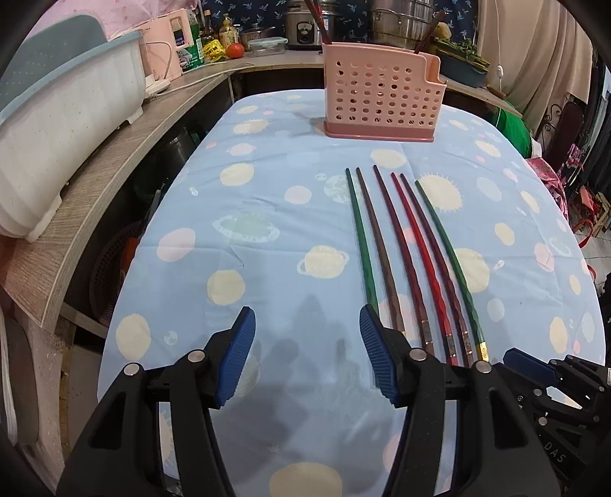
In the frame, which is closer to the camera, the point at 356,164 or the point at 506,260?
the point at 506,260

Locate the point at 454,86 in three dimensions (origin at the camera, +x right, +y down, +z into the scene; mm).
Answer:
(502, -549, 535)

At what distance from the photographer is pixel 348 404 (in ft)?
0.456

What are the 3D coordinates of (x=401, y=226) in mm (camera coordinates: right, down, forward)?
(97, -23, 226)

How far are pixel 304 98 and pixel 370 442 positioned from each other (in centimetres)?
56.4

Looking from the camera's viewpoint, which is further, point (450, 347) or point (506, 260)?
point (506, 260)

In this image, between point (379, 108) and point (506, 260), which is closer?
point (506, 260)

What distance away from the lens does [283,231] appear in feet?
0.748

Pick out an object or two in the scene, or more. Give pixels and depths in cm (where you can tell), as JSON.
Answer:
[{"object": "wooden counter", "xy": [114, 183], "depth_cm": 20.2}, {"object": "pink perforated utensil holder", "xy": [379, 95], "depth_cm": 26.8}, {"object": "rice cooker", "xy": [305, 27]}]

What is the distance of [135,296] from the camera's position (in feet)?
0.622

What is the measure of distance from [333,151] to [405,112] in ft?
0.428

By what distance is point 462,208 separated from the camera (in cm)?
23.8

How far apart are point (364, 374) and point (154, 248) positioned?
24.2 cm

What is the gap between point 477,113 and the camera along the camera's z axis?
66.8 centimetres

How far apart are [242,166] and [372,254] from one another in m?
0.203

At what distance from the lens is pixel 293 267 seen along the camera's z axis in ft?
0.671

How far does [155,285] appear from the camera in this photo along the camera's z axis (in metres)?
0.196

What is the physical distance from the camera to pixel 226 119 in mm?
395
